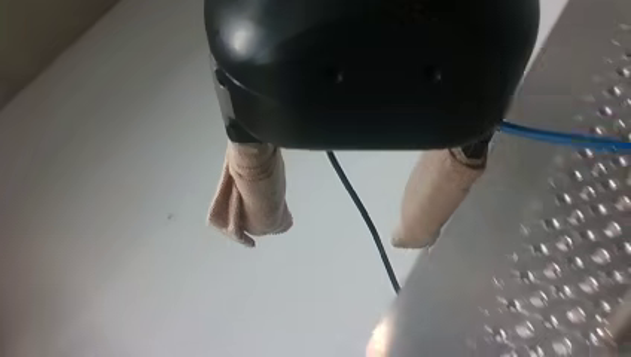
Estimate how far from the lens the spot at (496,139) is. Use centimetres.
The spot at (496,139) lies at roughly 32.7 cm from the camera.
From the camera, how far is the spot at (185,119) in centimetres?
The spot at (185,119) lies at roughly 149.0 cm from the camera.
The spot at (415,313) is how far from the camera in centimetres?
The z-distance from the camera to the spot at (415,313) is 27.2 cm.
is the spot at (600,31) behind the spot at (95,265) depth-wise
Write 1 for yes and 0 for no.
0
